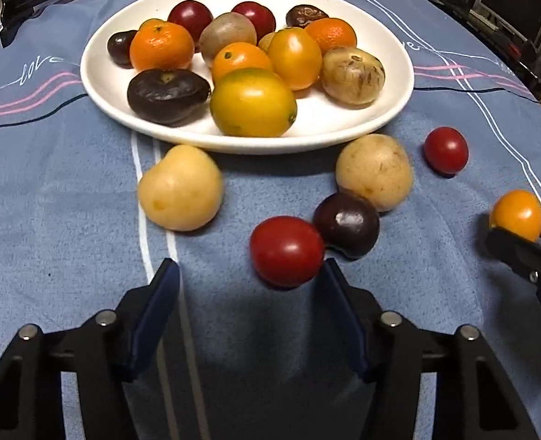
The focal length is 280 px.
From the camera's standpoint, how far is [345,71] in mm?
153

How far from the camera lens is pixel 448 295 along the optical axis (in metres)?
0.129

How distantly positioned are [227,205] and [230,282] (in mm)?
39

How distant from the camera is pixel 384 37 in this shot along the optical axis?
0.650ft

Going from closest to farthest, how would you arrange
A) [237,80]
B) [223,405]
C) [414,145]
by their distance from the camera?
[223,405]
[237,80]
[414,145]

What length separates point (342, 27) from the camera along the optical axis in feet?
0.563

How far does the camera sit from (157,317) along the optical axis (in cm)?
8.6

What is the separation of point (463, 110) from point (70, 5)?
0.527 m

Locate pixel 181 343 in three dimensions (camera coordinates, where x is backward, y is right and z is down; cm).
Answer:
(-10.9, -3.7, 5.4)

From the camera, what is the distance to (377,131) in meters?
0.177

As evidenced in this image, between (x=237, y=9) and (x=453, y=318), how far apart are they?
0.252 meters

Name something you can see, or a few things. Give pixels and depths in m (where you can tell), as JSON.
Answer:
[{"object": "red cherry tomato", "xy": [287, 251], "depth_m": 0.109}, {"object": "dark purple fruit", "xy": [347, 223], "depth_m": 0.121}, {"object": "white plate", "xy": [101, 82]}, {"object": "blue tablecloth", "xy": [18, 220], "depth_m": 0.118}]

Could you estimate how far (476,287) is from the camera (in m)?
0.132

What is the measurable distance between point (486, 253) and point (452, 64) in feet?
0.722

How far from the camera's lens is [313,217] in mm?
132

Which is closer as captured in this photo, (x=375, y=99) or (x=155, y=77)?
(x=155, y=77)

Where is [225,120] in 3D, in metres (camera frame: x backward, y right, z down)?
(-0.128, -0.021, -0.047)

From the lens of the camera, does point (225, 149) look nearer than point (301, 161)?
Yes
